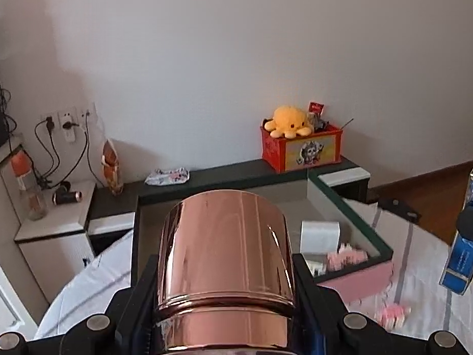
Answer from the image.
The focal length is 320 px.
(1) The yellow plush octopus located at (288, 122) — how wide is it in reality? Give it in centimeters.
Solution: 18.7 cm
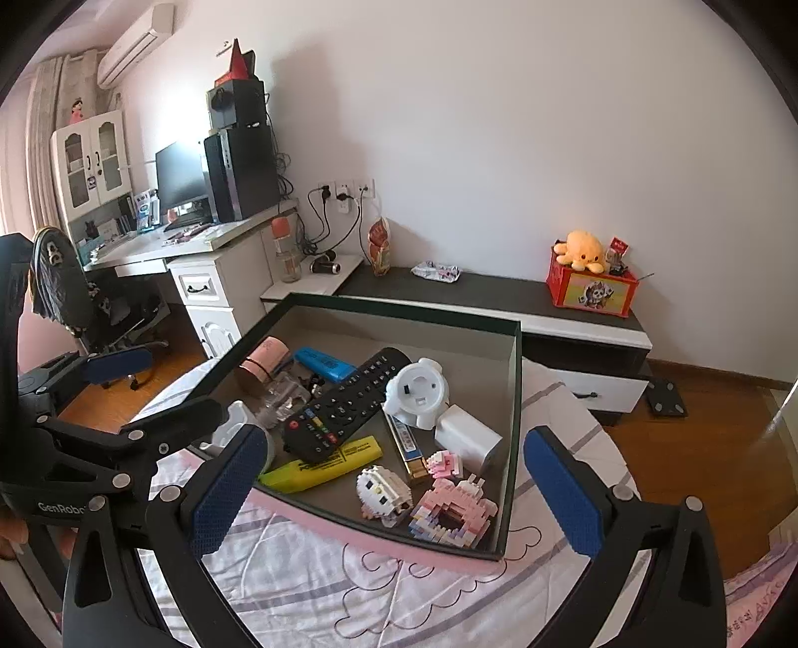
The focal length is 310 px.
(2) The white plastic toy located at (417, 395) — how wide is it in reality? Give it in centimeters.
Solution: 4.7 cm
